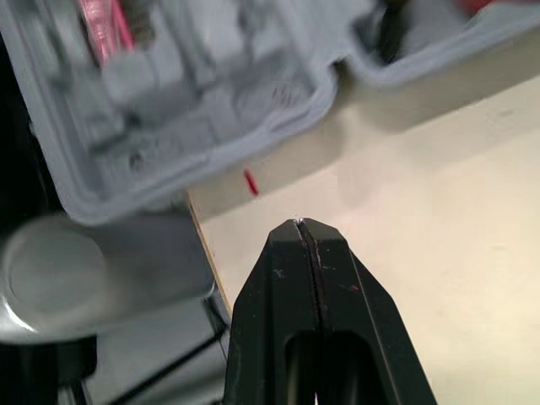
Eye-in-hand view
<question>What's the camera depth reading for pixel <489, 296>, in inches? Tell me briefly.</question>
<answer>The z-distance from the camera to pixel <489, 296> is 5.0 inches.</answer>
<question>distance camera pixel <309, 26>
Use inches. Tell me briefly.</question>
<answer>In camera coordinates, pixel <309, 26> has a depth of 5.2 inches.</answer>
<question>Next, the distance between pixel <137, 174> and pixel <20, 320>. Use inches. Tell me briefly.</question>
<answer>In the real scene, pixel <137, 174> and pixel <20, 320> are separated by 5.9 inches, point to point.</answer>
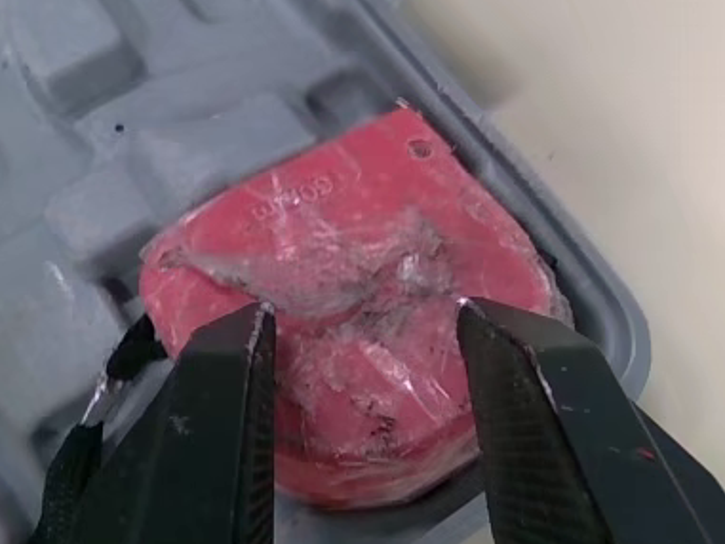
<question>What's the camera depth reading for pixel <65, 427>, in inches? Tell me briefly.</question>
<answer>The z-distance from the camera to pixel <65, 427> is 4.6 inches.</answer>
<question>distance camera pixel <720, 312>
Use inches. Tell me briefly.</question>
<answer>In camera coordinates, pixel <720, 312> has a depth of 5.4 inches.</answer>
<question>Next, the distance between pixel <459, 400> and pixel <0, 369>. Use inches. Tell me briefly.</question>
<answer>In the real scene, pixel <459, 400> and pixel <0, 369> are separated by 2.9 inches, point to point.</answer>
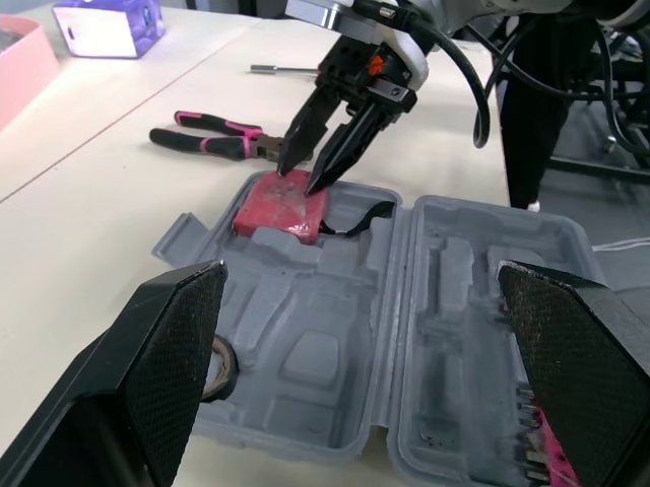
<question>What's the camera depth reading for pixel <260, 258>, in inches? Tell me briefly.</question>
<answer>The z-distance from the camera to pixel <260, 258> is 10.3 inches.</answer>
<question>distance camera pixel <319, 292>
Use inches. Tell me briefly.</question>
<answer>In camera coordinates, pixel <319, 292> has a depth of 9.6 inches.</answer>
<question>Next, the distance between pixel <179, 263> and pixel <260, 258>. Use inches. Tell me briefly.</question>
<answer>In the real scene, pixel <179, 263> and pixel <260, 258> are separated by 2.0 inches, point to point.</answer>
